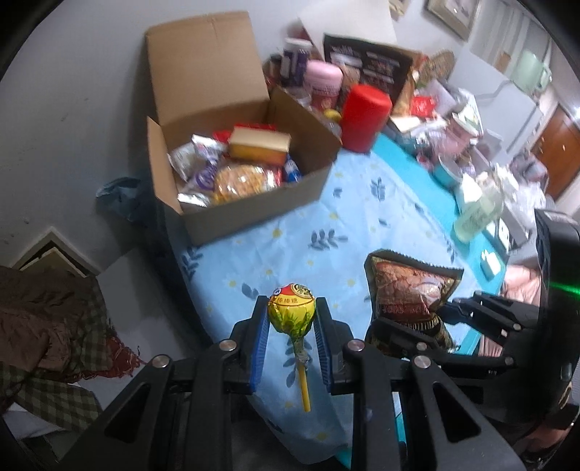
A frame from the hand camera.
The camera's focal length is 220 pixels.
<question>Less than 70 centimetres from the camera: is that where pixel (160, 138) is?</question>
<answer>Yep</answer>
<question>Taking depth into account, what's the distance between pixel (409, 321) and pixel (335, 109)? Use cm. Leave out the unit.</question>
<answer>60.4</answer>
<question>Estimate the distance between the camera and pixel (463, 198). Use cm. Leave out the unit.</question>
<answer>41.5</answer>
